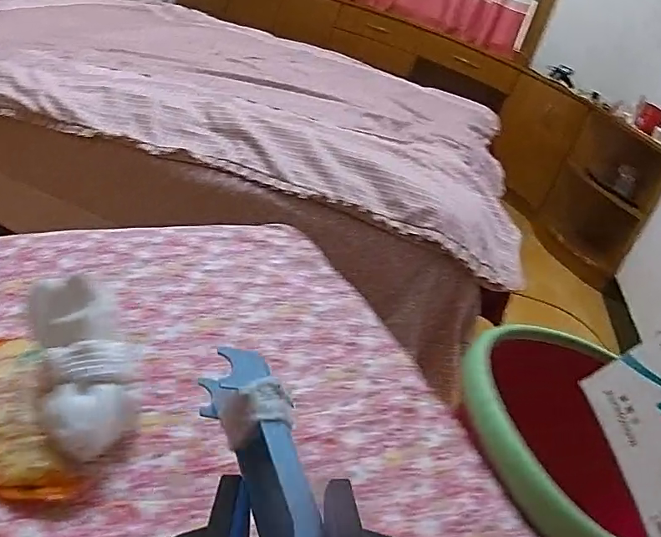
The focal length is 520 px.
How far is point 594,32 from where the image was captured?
2.78 metres

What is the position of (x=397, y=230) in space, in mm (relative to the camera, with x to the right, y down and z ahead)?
(107, -63, 824)

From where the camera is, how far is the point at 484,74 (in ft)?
9.31

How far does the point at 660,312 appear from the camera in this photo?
167.9cm

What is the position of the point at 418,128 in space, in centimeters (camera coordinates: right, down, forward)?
(22.3, -36.1, 126.4)

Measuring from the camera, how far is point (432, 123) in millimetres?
1388

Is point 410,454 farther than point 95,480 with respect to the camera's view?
Yes

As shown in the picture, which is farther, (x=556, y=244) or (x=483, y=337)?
(x=556, y=244)

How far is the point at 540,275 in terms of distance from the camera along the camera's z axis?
7.205 feet

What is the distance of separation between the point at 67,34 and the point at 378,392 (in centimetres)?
166.2

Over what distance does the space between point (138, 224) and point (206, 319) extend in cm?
66.5

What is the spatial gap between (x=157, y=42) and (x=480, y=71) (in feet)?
6.51

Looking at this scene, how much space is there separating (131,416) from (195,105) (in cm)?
85.5

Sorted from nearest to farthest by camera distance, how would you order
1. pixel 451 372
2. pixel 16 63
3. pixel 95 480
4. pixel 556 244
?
pixel 95 480, pixel 451 372, pixel 16 63, pixel 556 244

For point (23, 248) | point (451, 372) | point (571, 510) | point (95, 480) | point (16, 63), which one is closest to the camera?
point (95, 480)

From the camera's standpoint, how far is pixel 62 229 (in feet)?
3.22

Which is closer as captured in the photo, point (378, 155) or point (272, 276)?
point (272, 276)

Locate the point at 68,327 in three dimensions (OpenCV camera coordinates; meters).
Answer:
(-0.119, 0.024, 0.211)

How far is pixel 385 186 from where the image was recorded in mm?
862

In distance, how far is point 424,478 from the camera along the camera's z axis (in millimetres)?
270

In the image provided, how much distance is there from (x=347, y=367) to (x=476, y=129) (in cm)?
153.5

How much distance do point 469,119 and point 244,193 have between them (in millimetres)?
1128

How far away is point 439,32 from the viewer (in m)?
2.83
